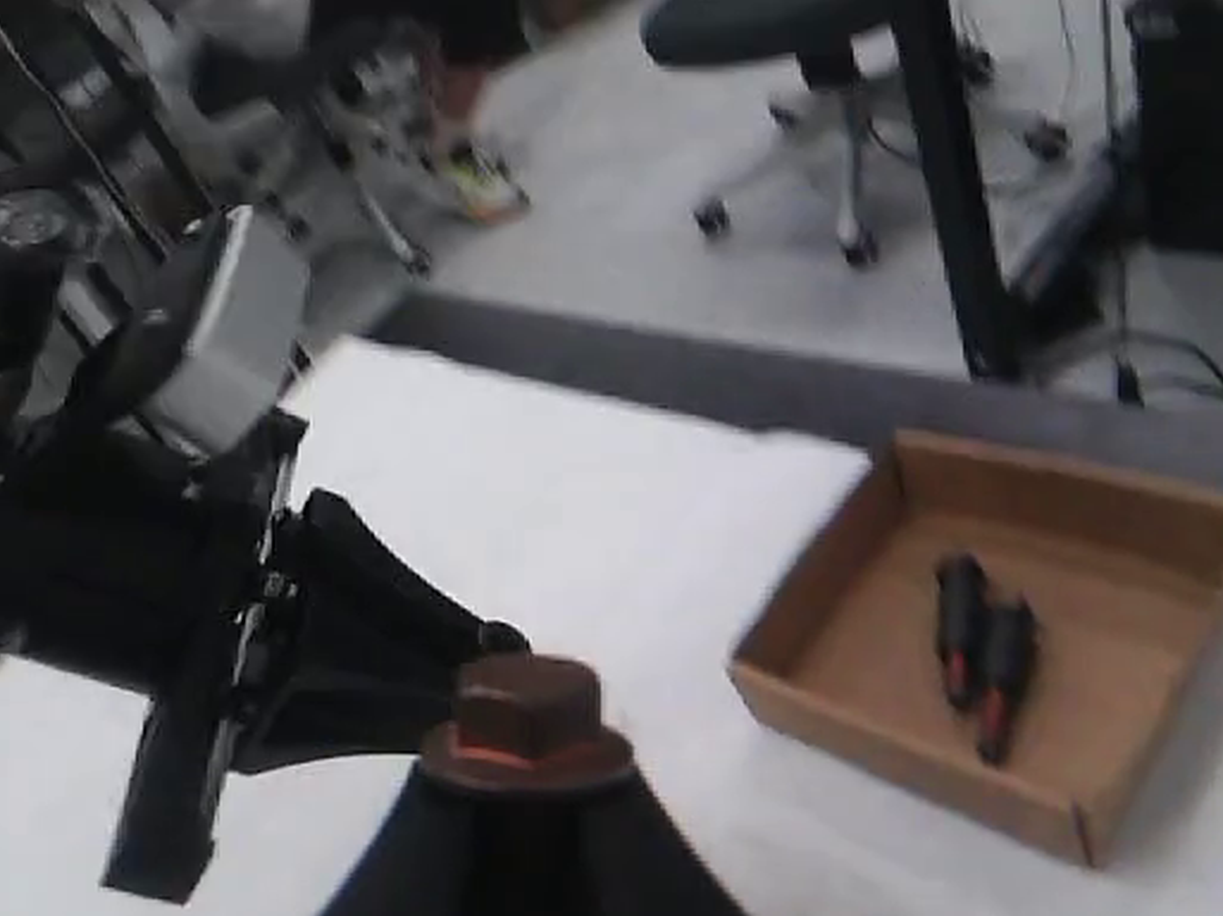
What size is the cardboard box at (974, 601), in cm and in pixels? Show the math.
Actual size ≈ 16.6 cm
Endpoints: (823, 532), (1178, 694)
Size in pixels = √((1178 − 823)² + (694 − 532)²) = 390 px
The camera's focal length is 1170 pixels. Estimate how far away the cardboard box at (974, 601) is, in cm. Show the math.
Distance from the camera = focal length × actual size / size in pixels = 1170 × 16.6 / 390 = 49.8 cm
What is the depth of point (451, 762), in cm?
10.8
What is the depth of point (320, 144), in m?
2.869
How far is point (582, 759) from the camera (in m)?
0.108
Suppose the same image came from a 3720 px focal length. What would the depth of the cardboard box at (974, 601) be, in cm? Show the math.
Distance from the camera = focal length × actual size / size in pixels = 3720 × 16.6 / 390 = 158.3 cm
